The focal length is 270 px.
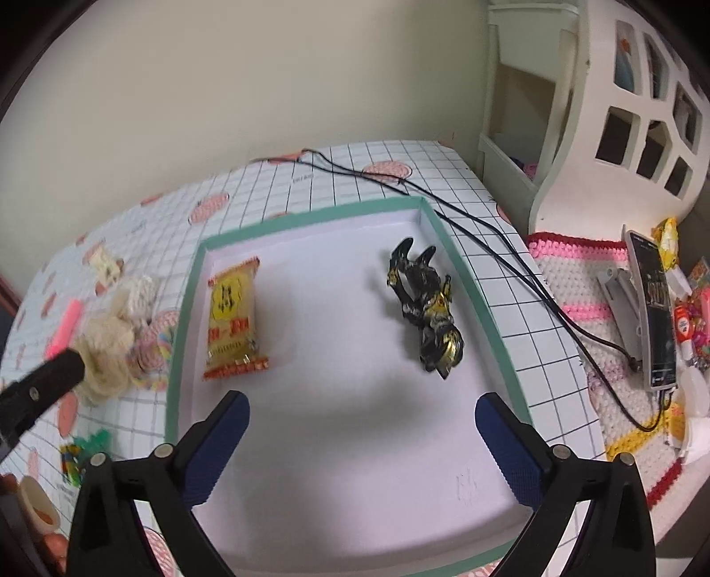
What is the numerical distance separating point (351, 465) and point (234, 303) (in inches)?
5.61

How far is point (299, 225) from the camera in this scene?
9.96 inches

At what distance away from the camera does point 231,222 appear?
30.4 cm

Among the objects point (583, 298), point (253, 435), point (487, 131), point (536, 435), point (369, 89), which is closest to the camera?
point (536, 435)

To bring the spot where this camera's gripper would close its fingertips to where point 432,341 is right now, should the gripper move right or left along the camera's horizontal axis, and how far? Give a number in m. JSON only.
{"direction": "right", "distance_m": 0.043}

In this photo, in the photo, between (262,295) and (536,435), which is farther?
(262,295)

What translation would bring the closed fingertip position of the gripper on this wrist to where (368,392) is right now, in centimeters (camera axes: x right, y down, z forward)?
(0.5, 1.7, 4.8)

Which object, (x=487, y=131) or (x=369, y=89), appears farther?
(x=487, y=131)

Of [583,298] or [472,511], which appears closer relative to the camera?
[472,511]

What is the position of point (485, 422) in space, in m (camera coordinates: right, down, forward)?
(0.049, 0.043, 0.093)

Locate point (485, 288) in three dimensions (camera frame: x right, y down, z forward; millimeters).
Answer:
(109, -21, 219)

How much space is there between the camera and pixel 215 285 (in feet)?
0.682

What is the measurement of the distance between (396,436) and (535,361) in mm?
122

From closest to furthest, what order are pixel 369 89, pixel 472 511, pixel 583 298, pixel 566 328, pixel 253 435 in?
pixel 472 511
pixel 253 435
pixel 566 328
pixel 583 298
pixel 369 89

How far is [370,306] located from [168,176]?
53.1 cm

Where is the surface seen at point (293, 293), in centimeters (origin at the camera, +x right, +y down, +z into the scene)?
(-5.7, -1.7, 22.8)

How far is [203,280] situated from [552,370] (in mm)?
320

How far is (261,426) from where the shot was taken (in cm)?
16.8

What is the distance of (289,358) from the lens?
0.195 metres

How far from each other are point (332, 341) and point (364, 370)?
1.31 inches

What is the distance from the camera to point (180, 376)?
17.2 centimetres

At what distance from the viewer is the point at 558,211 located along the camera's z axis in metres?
0.224

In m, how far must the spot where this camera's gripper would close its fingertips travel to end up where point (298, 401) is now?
0.069

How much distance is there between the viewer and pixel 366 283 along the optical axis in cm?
22.7

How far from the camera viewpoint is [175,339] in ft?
0.581

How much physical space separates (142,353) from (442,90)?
0.582m

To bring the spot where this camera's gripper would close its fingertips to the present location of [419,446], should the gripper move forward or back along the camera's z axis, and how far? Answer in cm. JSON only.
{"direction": "forward", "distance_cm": 2.5}
